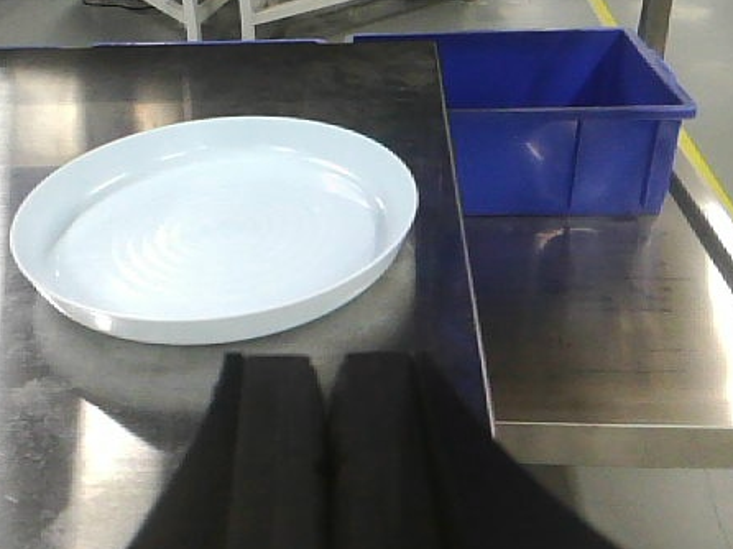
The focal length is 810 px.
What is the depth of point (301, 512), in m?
0.081
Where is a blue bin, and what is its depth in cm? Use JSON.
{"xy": [525, 122], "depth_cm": 106.4}
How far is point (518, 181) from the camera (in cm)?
111.3
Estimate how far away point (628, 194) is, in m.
1.113
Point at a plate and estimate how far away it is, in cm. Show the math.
Position in the image: (214, 229)
Edge pixels: (13, 253), (414, 209)
Size in the image = √((414 − 13)² + (253 − 209)²) = 403 px
Real size ≈ 17.5 cm
Distance = focal length × real size ÷ size in the image = 810 × 17.5 ÷ 403 = 35.2 cm
